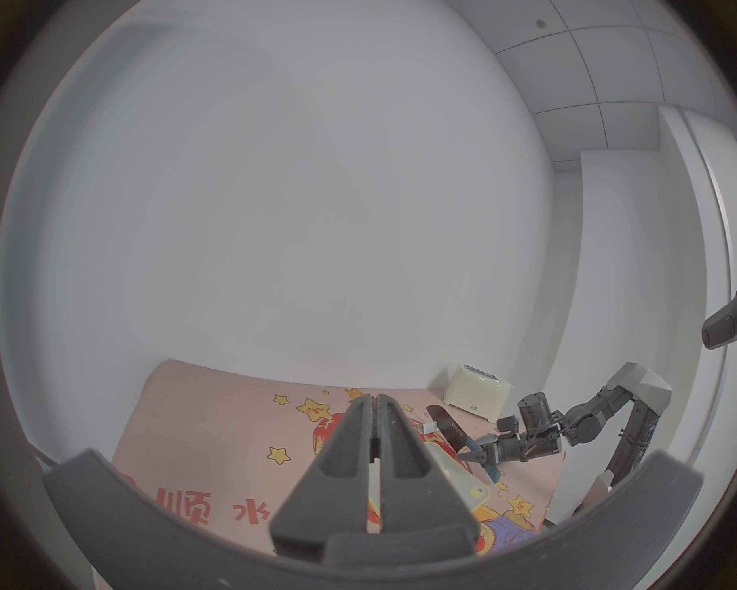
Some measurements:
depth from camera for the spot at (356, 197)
0.503 metres.
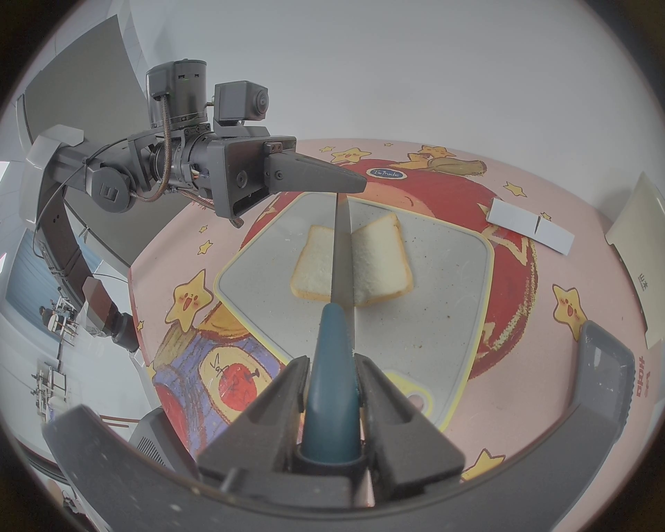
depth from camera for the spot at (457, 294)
0.129 metres.
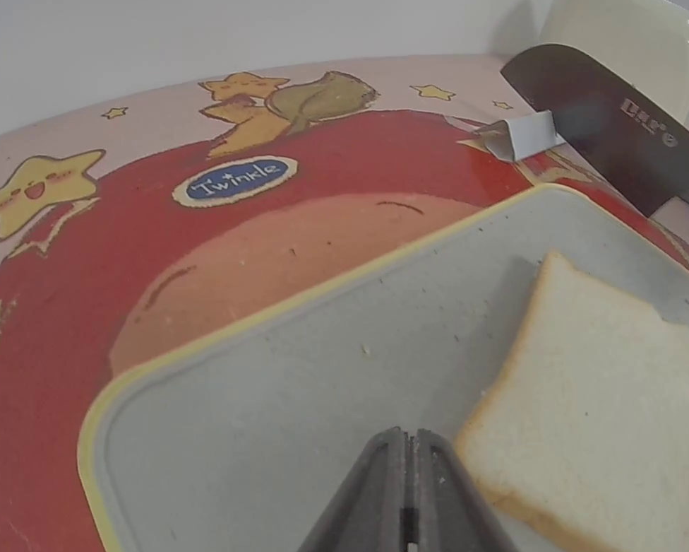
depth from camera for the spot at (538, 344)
0.105 metres.
